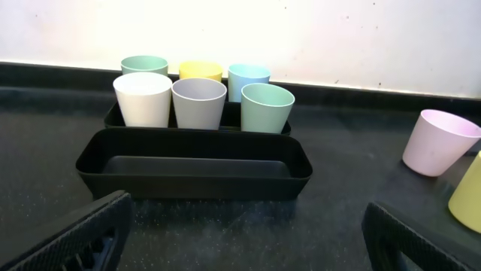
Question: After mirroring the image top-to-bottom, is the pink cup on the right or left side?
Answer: Right

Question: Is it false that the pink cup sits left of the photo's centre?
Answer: Yes

